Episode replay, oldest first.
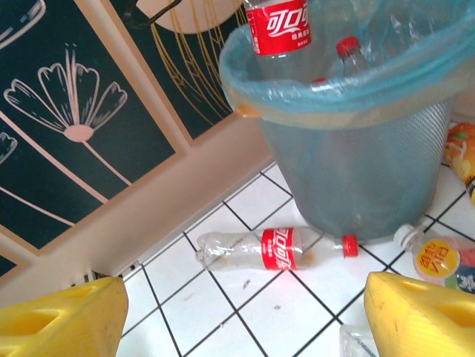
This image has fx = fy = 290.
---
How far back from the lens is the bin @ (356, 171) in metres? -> The bin @ (356, 171) is at a depth of 0.316 meters.
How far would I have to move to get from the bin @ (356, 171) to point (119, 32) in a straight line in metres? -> The 3D distance between the bin @ (356, 171) and point (119, 32) comes to 0.403 meters.
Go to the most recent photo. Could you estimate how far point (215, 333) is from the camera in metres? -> The estimated depth of point (215, 333) from the camera is 0.422 meters.
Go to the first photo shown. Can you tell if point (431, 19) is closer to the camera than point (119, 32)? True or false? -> True.
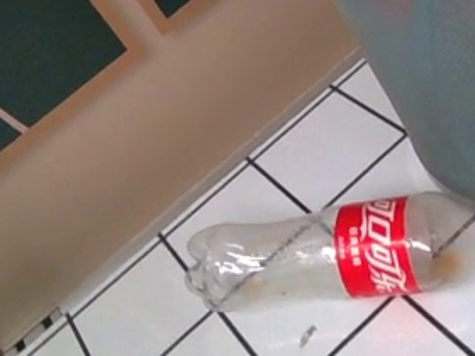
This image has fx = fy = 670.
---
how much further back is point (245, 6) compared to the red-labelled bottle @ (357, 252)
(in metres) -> The depth gap between the red-labelled bottle @ (357, 252) and the farther point (245, 6) is 0.215 meters.
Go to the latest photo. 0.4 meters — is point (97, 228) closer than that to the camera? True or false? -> False.
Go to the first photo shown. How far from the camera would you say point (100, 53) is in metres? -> Point (100, 53) has a depth from the camera of 0.448 meters.
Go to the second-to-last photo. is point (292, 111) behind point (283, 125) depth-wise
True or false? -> False.
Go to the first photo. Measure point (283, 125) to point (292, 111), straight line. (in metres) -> Point (283, 125) and point (292, 111) are 0.043 meters apart.
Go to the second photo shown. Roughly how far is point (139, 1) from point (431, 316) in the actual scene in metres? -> Taking depth into account, point (139, 1) and point (431, 316) are 0.347 meters apart.
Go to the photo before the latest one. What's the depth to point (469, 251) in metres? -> The estimated depth of point (469, 251) from the camera is 0.315 meters.
